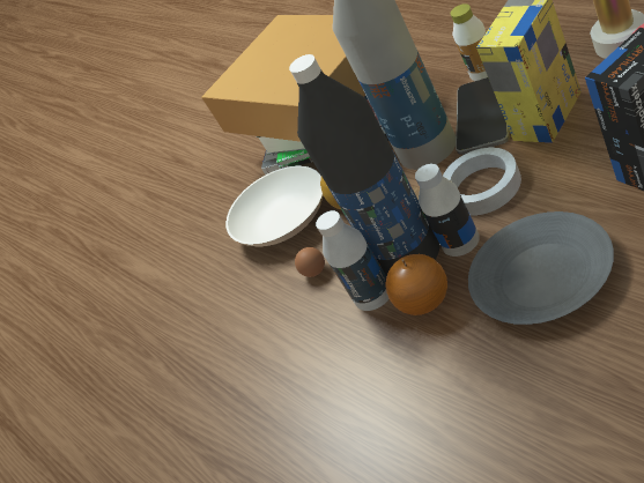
The surface at (243,60) has a depth from the camera of one hundred forty-three centimetres.
The vector from the surface at (170,16) to the bottle at (360,166) has a length of one hundred seventeen centimetres.
Going straight from the surface at (243,60) to the surface at (501,38) covers forty-five centimetres.
The distance between the lens and the bottle at (360,166) is one hundred four centimetres.
The depth at the surface at (370,145) is one hundred three centimetres.
In this image, the depth of the surface at (556,95) is roughly one hundred twenty centimetres.
